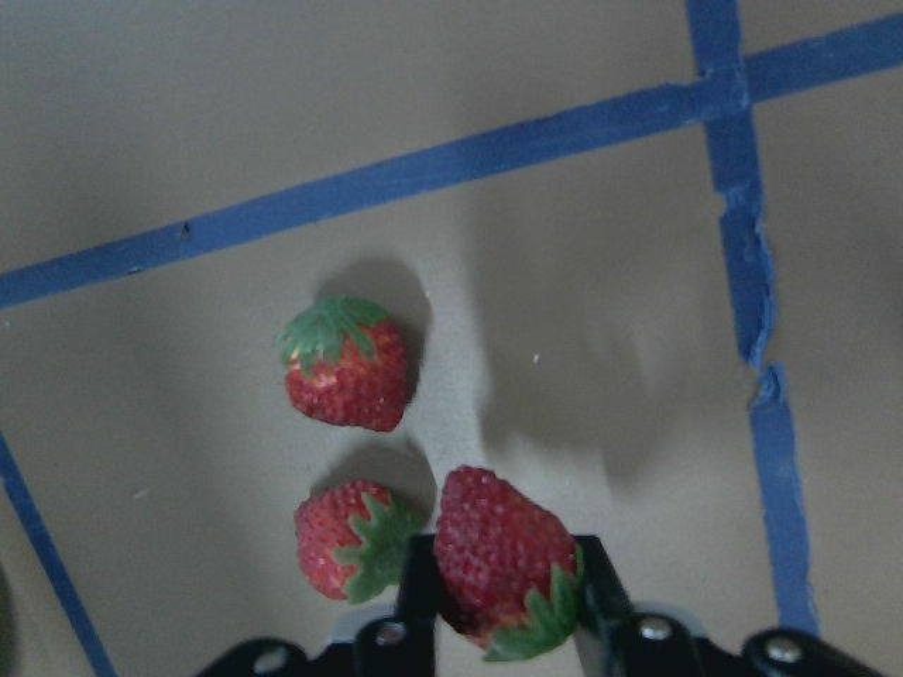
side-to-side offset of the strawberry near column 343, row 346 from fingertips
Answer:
left 3.7 cm
